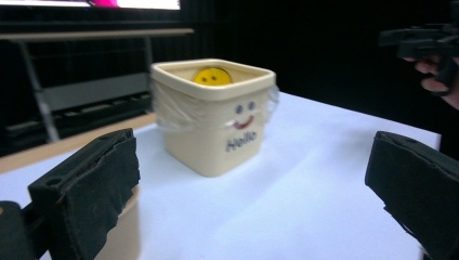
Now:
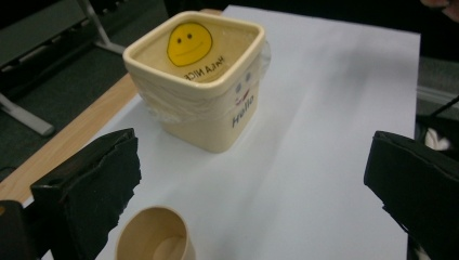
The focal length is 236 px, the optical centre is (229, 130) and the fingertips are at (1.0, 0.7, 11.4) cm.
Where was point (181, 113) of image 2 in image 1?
[182, 120]
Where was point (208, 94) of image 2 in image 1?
[207, 96]
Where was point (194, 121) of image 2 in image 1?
[191, 130]
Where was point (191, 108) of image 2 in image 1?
[190, 113]
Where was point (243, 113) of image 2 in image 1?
[241, 143]
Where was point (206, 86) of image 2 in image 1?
[206, 87]
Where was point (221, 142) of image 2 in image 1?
[211, 163]
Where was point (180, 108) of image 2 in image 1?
[182, 114]
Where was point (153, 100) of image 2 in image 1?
[164, 108]
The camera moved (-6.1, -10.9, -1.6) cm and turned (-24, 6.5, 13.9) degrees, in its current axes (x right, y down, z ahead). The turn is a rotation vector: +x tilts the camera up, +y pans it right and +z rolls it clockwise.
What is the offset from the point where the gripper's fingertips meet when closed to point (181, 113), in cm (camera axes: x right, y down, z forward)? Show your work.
Same point in image 1: (182, 120)
Lens distortion: small
Corrected for the turn = (182, 120) rotated by (24, -6.5, -13.9) degrees = (132, 29)
Disparity in y = 29 − 113 = -84 px
Pixels from centre = 29 − 130 = -101 px
Depth = (focal length × move down − pixels from centre × move ahead) ÷ disparity = (236 × (-10.9) − (-101) × (-1.6)) ÷ (-84) = (-2572.4 − 161.6) ÷ (-84) = -2734 ÷ (-84) = 32.5 cm
Right of the camera = (x − centre x) × depth ÷ focal length = (181 − 229) × 32.5 ÷ 236 = -6.6 cm
Down from the camera = (y − centre y) × depth ÷ focal length = (113 − 130) × 32.5 ÷ 236 = -2.3 cm
From the fingertips = (right, down, depth) − fingertips = (-6.6, -2.3, 32.5) − (1.0, 0.7, 11.4) = (-7.6, -3.0, 21.1) cm
Would the fingertips close on that exact spot? no
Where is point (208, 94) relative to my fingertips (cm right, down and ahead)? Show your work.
Same point in image 1: (207, 96)
Lens distortion: small
Corrected for the turn = (207, 96) rotated by (24, -6.5, -13.9) degrees = (151, -8)
Disparity in y = -8 − 94 = -102 px
Pixels from centre = -8 − 130 = -138 px
Depth = (focal length × move down − pixels from centre × move ahead) ÷ disparity = (236 × (-10.9) − (-138) × (-1.6)) ÷ (-102) = (-2572.4 − 220.8) ÷ (-102) = -2793.2 ÷ (-102) = 27.4 cm
Right of the camera = (x − centre x) × depth ÷ focal length = (208 − 229) × 27.4 ÷ 236 = -2.4 cm
Down from the camera = (y − centre y) × depth ÷ focal length = (94 − 130) × 27.4 ÷ 236 = -4.2 cm
From the fingertips = (right, down, depth) − fingertips = (-2.4, -4.2, 27.4) − (1.0, 0.7, 11.4) = (-3.4, -4.9, 16.0) cm
Would the fingertips close on that exact spot? no
